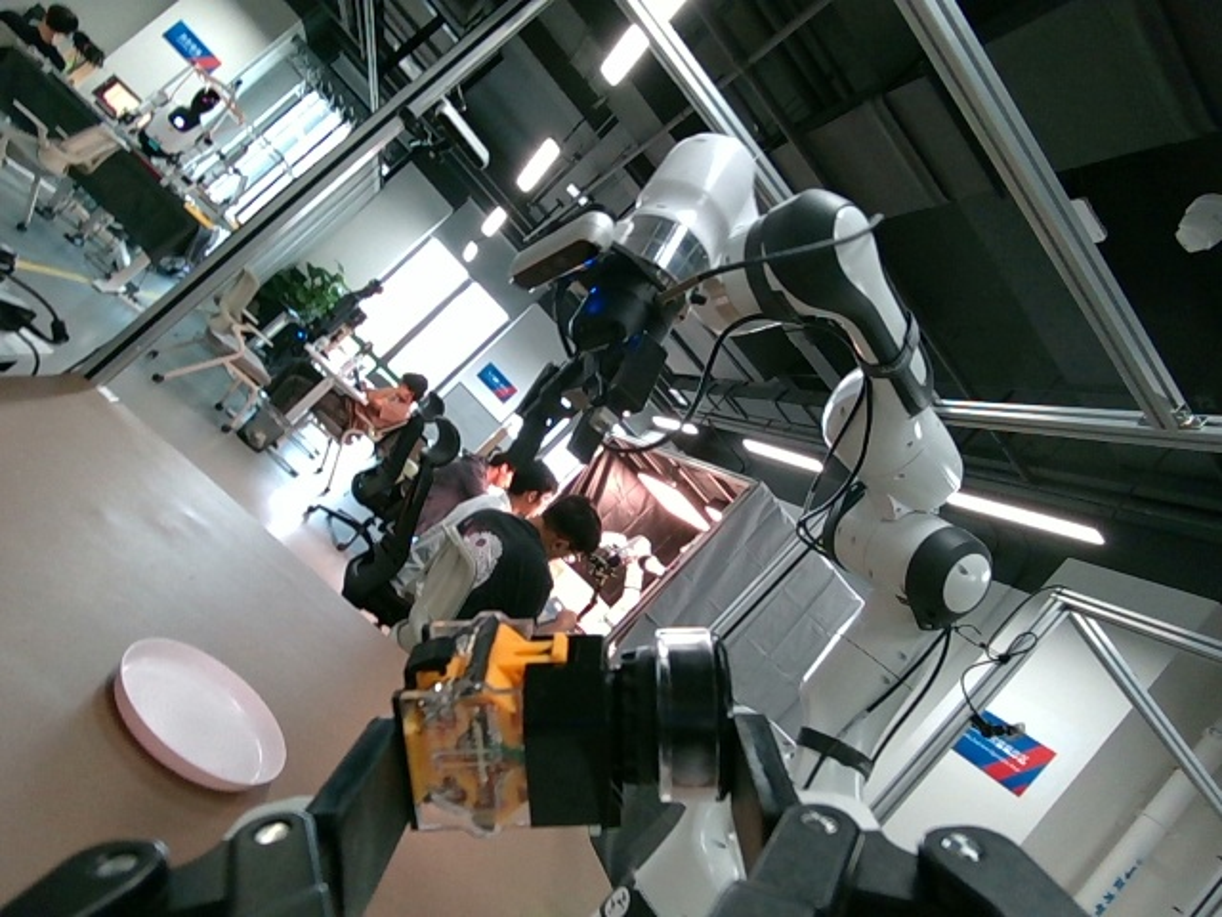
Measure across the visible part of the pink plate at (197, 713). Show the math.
Actual size ≈ 18.2 cm
Opposite edges: (120, 660), (276, 777)
Apparent size = √((276 − 120)² + (777 − 660)²) = 195 px
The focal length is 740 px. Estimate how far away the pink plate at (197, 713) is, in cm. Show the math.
Depth = focal length × actual size ÷ apparent size = 740 × 18.2 ÷ 195 = 69.1 cm
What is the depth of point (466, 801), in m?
0.15
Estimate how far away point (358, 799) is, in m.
0.13
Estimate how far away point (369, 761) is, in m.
0.14
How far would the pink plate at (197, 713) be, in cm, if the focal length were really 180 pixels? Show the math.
Depth = focal length × actual size ÷ apparent size = 180 × 18.2 ÷ 195 = 16.8 cm
